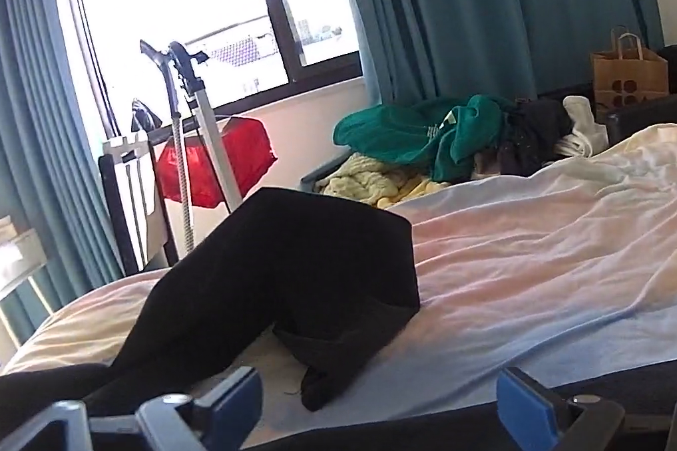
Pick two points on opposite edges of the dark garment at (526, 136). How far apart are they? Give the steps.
True size ≈ 16.1 cm
Opposite edges: (504, 130), (556, 144)
Apparent size = √((556 - 504)² + (144 - 130)²) = 54 px
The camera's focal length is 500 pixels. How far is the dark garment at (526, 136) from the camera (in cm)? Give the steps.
Distance = focal length · true size / apparent size = 500 · 16.1 / 54 = 149.1 cm
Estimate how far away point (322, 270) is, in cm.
50.8
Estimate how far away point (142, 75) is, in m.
1.945
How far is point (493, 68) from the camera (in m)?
1.783
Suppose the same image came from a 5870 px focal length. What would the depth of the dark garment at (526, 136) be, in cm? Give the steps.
Distance = focal length · true size / apparent size = 5870 · 16.1 / 54 = 1750.1 cm
